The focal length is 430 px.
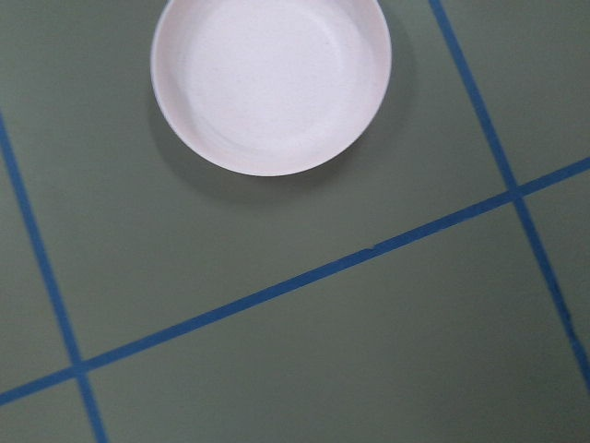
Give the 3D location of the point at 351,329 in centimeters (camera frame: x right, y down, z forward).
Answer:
(4.9, 9.3, 37.3)

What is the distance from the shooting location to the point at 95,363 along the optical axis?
0.374 metres

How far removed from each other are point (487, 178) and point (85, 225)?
0.358 m

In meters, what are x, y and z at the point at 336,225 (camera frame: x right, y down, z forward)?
(0.036, 0.002, 0.377)

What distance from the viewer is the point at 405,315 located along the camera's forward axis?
0.373 m

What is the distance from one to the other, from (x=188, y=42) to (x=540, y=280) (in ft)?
1.215

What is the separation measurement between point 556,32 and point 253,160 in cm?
29.6

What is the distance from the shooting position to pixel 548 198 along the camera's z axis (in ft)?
1.233

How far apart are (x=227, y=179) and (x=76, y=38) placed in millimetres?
190

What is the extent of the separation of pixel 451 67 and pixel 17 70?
39.3 centimetres

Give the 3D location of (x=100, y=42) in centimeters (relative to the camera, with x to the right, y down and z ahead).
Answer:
(-17.7, -16.4, 38.8)

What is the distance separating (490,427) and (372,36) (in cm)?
35.0

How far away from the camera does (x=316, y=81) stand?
1.237 ft

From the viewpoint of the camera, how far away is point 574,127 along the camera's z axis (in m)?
0.379

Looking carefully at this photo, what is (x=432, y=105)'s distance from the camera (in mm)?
381

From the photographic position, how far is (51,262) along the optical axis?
0.379 meters

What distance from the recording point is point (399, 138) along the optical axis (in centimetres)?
38.0

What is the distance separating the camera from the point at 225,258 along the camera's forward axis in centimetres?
37.7
